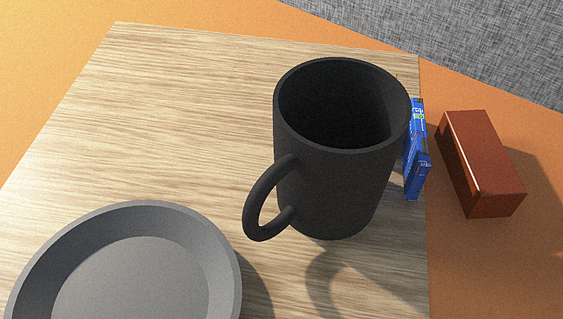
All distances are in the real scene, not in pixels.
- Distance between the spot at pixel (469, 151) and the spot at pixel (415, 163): 48 mm
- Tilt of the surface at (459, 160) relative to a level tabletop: 90 deg
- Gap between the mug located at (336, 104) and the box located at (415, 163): 20 mm
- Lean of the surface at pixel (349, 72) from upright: 0 deg
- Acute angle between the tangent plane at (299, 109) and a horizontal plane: 89 deg
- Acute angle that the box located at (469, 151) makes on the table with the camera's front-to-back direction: 5 deg
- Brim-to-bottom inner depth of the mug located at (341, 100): 98 mm
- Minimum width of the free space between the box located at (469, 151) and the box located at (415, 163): 21 mm
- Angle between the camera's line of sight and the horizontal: 51 deg
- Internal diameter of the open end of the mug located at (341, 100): 76 mm
